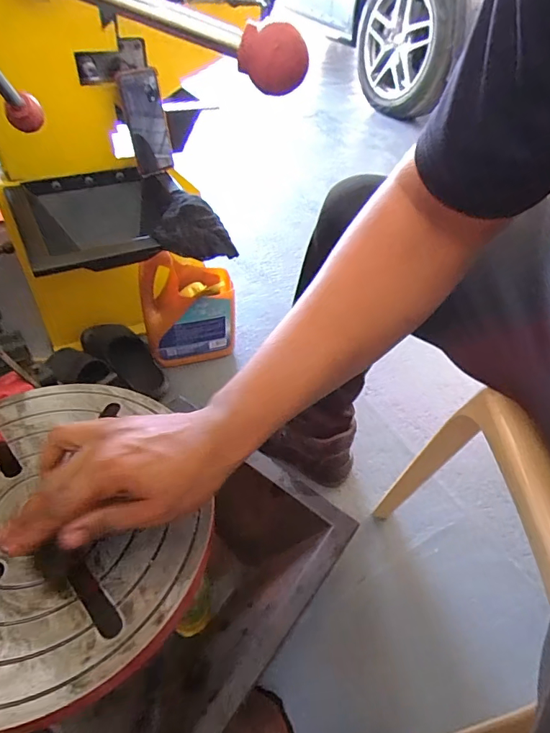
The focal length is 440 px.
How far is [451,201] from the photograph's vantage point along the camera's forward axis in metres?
0.282

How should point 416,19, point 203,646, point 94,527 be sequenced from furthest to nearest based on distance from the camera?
point 416,19
point 203,646
point 94,527

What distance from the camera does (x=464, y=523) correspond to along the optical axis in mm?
794

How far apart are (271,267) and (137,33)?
2.222 ft

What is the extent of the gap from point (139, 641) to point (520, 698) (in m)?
0.586

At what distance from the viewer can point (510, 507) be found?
0.825 m

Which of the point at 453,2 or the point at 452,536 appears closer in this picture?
the point at 452,536

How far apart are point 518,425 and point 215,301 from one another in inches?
25.62

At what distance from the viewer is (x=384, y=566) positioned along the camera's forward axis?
73.0cm

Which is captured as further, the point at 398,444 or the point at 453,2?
the point at 453,2

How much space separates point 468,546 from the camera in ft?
2.504

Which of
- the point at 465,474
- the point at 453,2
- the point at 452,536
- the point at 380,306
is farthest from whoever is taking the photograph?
the point at 453,2

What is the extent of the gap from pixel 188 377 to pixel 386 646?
0.631 meters

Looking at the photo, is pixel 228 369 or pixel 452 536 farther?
pixel 228 369

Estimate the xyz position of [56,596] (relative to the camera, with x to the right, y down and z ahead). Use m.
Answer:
(-0.160, 0.168, 0.318)

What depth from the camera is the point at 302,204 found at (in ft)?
5.284

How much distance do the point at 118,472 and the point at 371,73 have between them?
2706 millimetres

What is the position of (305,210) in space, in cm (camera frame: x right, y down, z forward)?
(11.2, -57.0, 159.3)

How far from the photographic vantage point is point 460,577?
0.726m

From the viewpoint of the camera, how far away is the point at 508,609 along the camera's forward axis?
0.692 meters

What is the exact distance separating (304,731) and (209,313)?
73.1cm

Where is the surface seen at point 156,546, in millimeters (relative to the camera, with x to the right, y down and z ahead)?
(-94, 143, 346)

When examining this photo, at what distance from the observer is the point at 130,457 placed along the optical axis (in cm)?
29.5
